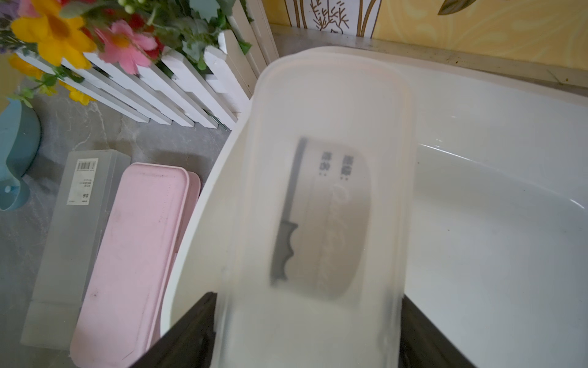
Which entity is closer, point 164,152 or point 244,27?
point 244,27

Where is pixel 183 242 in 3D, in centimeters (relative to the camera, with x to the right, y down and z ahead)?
(-9.3, 4.3, 16.7)

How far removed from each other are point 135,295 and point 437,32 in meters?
0.43

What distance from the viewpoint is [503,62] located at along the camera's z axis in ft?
0.80

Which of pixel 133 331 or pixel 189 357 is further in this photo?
pixel 133 331

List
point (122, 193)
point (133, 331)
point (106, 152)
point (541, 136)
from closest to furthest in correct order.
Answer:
point (541, 136) → point (133, 331) → point (122, 193) → point (106, 152)

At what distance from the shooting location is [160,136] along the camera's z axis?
28.6cm

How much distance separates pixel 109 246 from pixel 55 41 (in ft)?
0.63

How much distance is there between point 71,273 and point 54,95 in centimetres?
26.9

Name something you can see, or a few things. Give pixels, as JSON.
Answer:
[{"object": "frosted white pencil case", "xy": [328, 127]}, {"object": "storage box", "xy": [331, 215]}]

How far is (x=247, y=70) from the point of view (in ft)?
0.61

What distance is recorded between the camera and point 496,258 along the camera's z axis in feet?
0.64

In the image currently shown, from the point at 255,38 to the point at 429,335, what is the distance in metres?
0.23

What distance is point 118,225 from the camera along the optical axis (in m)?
0.23

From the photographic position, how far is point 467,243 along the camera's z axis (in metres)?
0.20

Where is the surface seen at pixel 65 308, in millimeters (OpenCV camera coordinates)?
(-257, 127, 228)

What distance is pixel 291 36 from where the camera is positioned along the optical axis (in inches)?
11.65

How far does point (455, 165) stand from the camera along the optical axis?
0.21m
